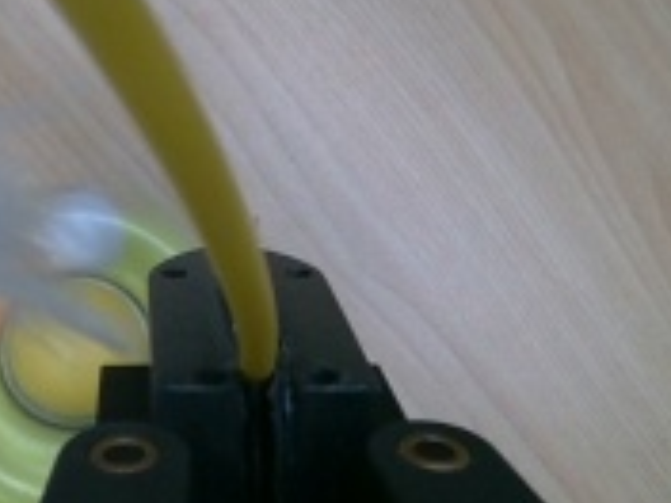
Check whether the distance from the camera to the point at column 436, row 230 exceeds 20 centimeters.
Yes.
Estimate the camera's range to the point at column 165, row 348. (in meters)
0.086 meters.
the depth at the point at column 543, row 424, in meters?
0.310 meters.
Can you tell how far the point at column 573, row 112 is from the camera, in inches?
12.9 inches.
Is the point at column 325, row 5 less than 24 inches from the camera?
Yes.
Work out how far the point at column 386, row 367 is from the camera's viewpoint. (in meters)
0.292 meters.
